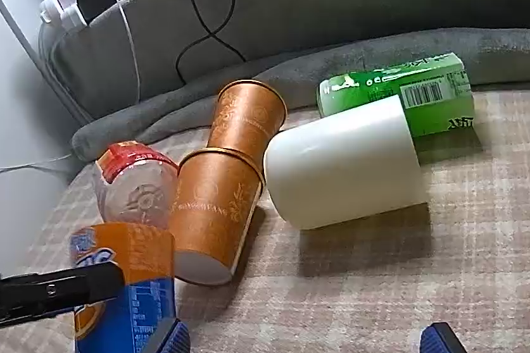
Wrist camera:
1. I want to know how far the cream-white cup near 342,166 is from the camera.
I'd say 23.0 centimetres.
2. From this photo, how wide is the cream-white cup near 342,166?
Close to 6.7 centimetres.
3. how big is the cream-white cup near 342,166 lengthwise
Probably 9.5 centimetres.
